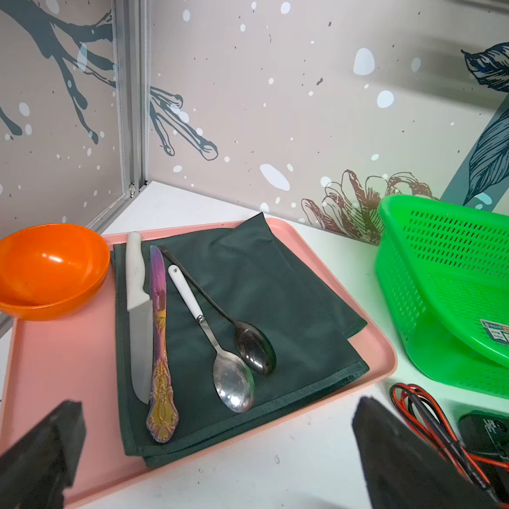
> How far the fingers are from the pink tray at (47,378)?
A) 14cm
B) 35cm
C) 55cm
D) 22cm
D
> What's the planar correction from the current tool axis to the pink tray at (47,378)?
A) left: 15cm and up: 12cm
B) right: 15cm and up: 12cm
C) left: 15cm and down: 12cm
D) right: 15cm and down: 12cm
C
